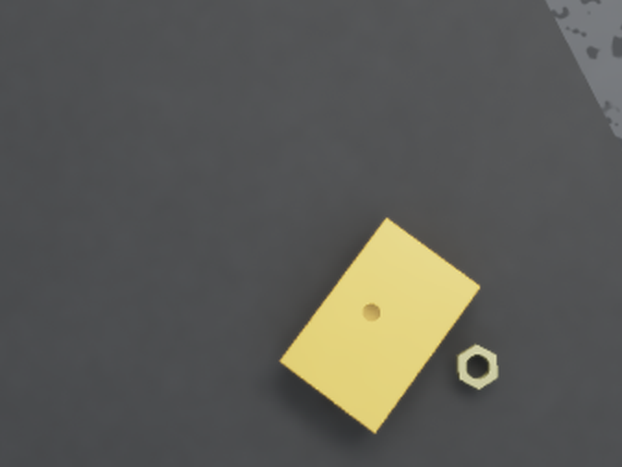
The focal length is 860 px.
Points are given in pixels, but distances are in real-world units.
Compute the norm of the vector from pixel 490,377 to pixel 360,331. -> 5.9 centimeters.
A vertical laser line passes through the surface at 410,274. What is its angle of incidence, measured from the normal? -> 0°.
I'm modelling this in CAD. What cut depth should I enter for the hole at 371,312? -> 0.5 centimeters.
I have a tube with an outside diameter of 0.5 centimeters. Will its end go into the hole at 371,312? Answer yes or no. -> Yes.
